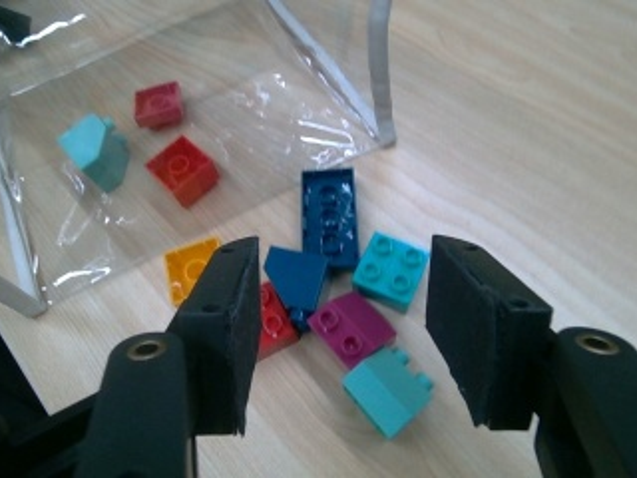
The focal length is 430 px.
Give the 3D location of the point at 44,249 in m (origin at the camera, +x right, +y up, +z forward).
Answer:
(-0.173, -0.007, 0.269)

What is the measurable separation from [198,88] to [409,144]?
161 mm

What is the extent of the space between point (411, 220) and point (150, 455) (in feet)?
0.733

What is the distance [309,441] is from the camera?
20.9 cm

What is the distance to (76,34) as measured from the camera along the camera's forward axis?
0.361m

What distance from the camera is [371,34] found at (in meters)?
0.206

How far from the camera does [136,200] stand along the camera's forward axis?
27.9 cm

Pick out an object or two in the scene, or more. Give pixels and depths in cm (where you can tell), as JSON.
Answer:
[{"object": "magenta brick", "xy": [351, 329], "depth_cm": 20.2}, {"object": "teal square brick", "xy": [391, 269], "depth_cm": 22.3}, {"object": "orange brick", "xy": [190, 269]}, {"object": "dark blue long brick", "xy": [327, 218], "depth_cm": 25.1}]

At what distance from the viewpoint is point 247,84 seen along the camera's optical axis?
315 mm

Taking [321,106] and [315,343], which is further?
[321,106]

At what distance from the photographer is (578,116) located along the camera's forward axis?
0.910ft

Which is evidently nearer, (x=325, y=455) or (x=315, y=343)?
(x=325, y=455)

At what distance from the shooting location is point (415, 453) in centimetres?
20.3

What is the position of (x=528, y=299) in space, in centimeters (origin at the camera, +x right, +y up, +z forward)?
(3.5, -1.0, 7.3)

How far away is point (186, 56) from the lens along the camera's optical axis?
0.335 m

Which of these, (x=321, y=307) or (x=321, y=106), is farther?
(x=321, y=106)

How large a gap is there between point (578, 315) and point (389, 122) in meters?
0.150

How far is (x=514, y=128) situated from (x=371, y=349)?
17.7 cm
